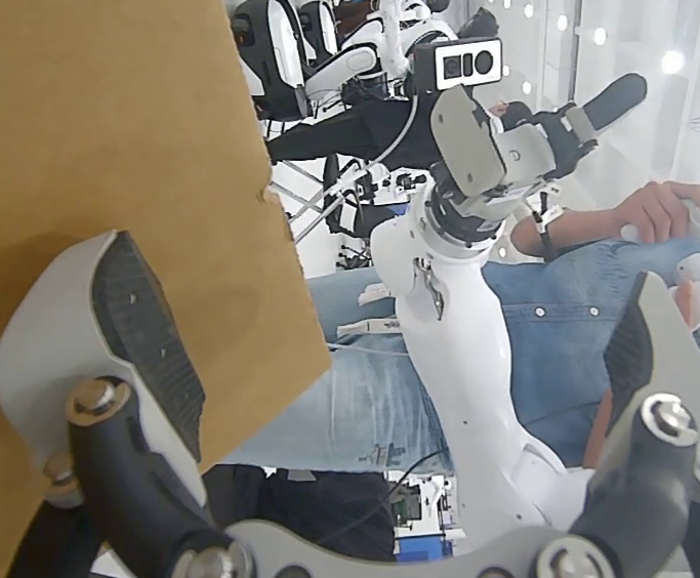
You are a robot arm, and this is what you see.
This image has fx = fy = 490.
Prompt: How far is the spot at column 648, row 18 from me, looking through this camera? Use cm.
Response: About 559.3 cm.

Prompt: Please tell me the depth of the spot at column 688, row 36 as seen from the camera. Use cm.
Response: It's about 533.3 cm away.

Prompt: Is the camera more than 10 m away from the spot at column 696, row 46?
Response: No

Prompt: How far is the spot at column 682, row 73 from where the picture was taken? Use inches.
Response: Somewhere near 219.1 in.

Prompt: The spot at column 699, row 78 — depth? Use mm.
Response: Maybe 5441 mm.

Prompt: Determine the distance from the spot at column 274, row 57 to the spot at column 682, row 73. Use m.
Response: approx 5.629 m

